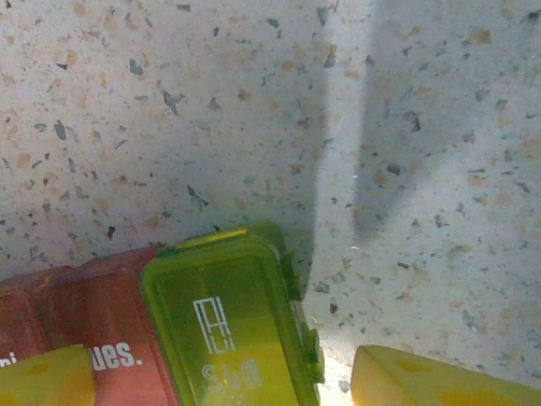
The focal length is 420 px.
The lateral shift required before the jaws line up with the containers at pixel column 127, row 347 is 0.8 inches left.
